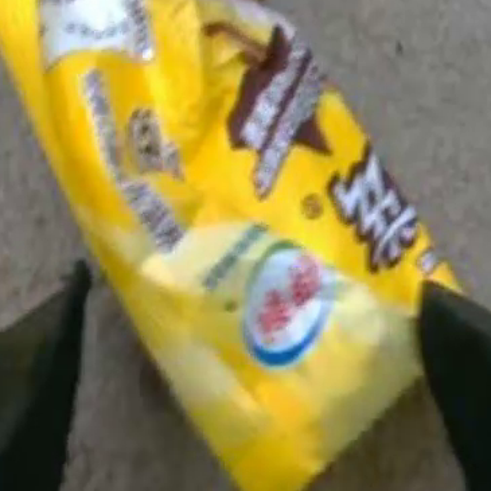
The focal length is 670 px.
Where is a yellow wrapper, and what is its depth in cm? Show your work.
Position in the image: (262, 250)
Edge pixels: (76, 215), (313, 59)
Size in pixels = √((313 - 76)² + (215 - 59)²) = 284 px
Real size ≈ 5.4 cm
Depth = focal length · real size / size in pixels = 670 · 5.4 / 284 = 12.7 cm
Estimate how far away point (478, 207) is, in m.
0.16
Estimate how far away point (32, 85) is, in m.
0.12
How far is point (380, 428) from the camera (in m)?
0.14
